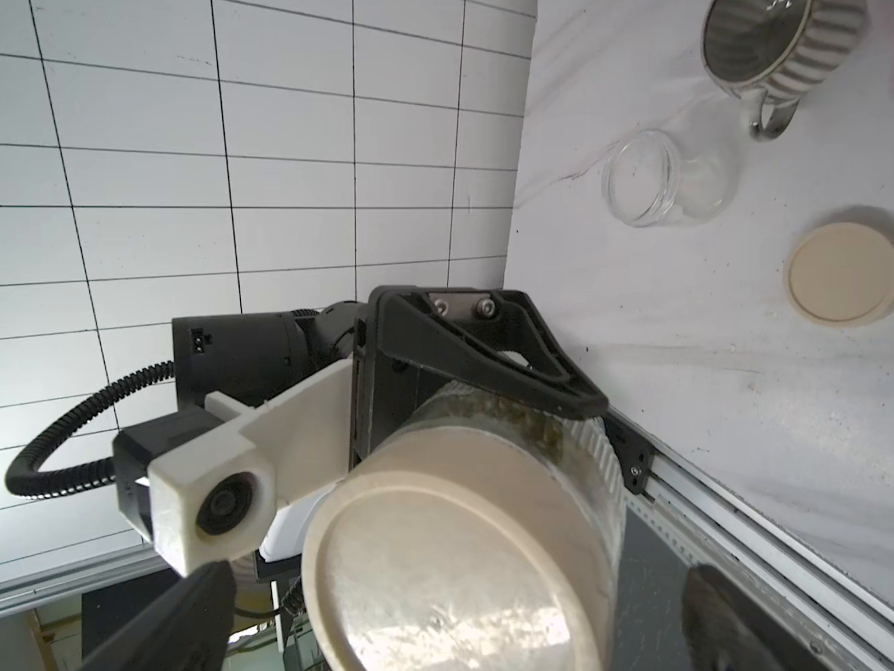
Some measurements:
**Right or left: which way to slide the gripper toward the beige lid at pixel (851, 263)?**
right

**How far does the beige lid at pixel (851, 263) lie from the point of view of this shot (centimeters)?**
36.0 cm

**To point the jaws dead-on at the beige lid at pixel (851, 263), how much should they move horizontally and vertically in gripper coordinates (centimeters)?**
30.7 cm to the right, 3.1 cm down

